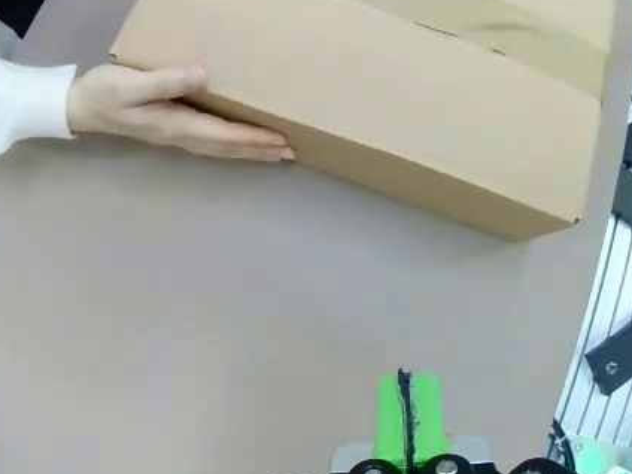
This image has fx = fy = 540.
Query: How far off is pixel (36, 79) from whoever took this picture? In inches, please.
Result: It's roughly 14.7 inches from the lens.
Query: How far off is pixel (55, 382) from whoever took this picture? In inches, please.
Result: It's roughly 16.7 inches from the lens.
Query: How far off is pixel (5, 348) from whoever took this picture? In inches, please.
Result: It's roughly 16.8 inches from the lens.
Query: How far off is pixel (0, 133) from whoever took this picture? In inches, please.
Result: It's roughly 15.1 inches from the lens.
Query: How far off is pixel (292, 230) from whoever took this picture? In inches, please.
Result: It's roughly 17.7 inches from the lens.
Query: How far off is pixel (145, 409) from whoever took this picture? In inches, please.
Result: It's roughly 16.8 inches from the lens.
